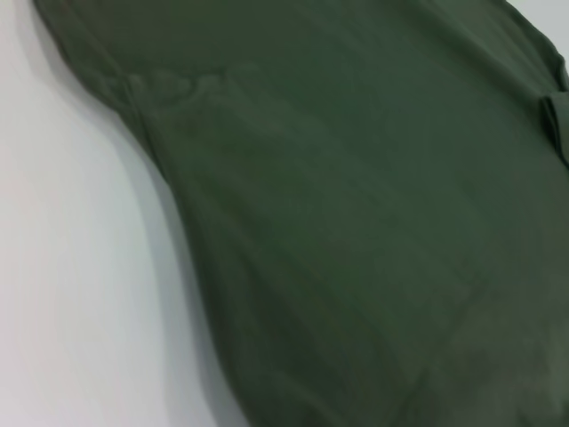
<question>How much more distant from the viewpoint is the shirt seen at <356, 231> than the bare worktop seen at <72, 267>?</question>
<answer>Around 7.5cm</answer>
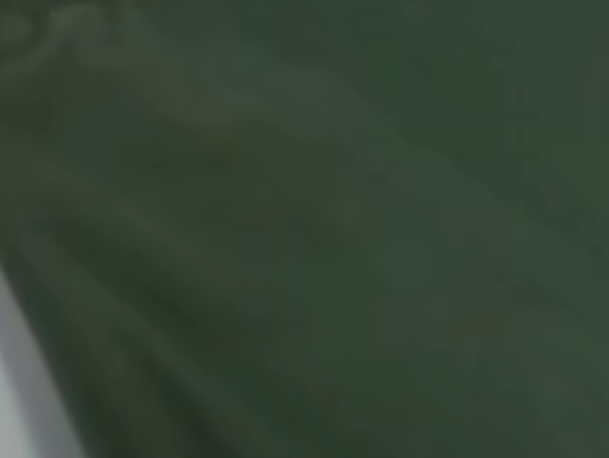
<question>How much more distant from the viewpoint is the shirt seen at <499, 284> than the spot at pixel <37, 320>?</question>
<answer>Around 5.5cm</answer>
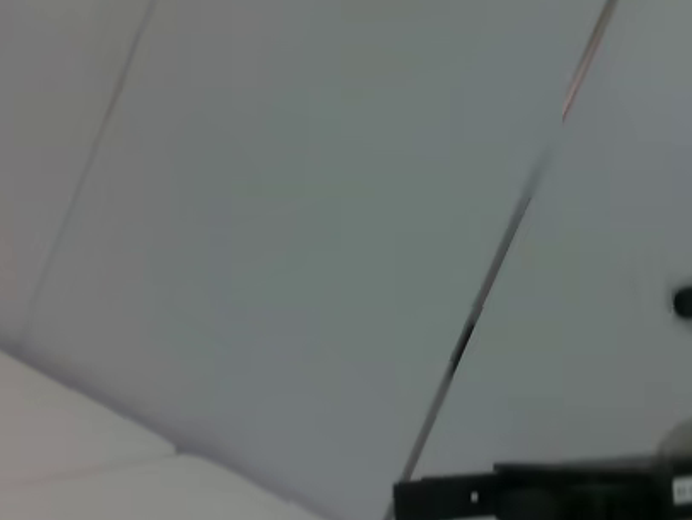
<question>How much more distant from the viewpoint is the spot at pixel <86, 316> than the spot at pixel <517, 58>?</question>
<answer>Around 12.3cm</answer>
